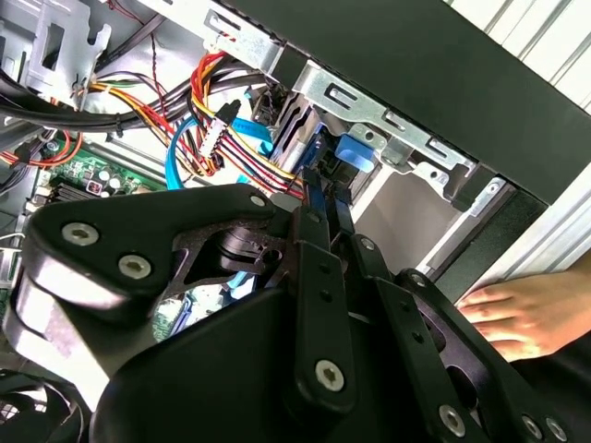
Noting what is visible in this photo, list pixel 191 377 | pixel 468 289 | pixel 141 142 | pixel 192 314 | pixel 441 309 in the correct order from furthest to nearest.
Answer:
pixel 192 314 > pixel 141 142 > pixel 468 289 > pixel 441 309 > pixel 191 377

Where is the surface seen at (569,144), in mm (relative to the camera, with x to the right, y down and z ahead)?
(111, -30, 146)

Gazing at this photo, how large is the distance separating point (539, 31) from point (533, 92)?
21.6 cm

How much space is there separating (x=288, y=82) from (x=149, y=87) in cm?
18.3

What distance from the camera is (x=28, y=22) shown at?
0.822ft

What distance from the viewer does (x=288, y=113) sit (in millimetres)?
237

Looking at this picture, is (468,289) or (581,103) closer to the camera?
(468,289)

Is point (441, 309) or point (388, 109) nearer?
point (441, 309)

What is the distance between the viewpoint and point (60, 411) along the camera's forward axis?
0.338m

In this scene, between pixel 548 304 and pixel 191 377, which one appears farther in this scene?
pixel 548 304

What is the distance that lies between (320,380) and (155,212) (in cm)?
5.2

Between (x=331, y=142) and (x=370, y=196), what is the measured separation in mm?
32

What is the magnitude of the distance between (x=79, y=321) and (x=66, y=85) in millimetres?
219

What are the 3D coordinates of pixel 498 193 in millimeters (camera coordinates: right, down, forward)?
(91, -12, 161)

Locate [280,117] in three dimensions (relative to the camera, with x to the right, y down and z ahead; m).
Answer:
(-0.010, -0.072, 0.257)

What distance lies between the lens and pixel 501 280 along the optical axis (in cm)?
41.4

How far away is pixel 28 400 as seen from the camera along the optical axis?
33.5 centimetres

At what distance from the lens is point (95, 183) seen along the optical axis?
299 millimetres

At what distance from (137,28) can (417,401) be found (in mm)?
295

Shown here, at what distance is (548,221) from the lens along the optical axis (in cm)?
37.8

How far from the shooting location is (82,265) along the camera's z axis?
0.064 metres

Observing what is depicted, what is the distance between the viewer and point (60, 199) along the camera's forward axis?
12.10 inches

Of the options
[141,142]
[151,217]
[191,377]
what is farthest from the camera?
[141,142]
